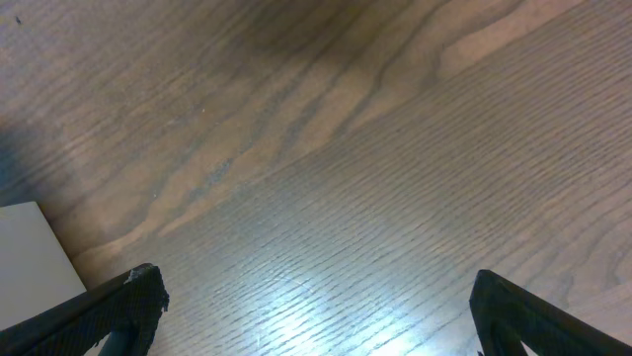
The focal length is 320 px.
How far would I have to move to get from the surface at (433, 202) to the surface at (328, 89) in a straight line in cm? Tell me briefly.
About 10.3 centimeters.

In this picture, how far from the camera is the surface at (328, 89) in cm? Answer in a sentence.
That's 21.2 centimeters.

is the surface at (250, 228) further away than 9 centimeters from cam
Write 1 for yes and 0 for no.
1

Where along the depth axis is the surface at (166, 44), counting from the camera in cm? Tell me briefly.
Maybe 21.4 centimeters.

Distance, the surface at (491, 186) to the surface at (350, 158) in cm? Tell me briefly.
Close to 9.6 centimeters.

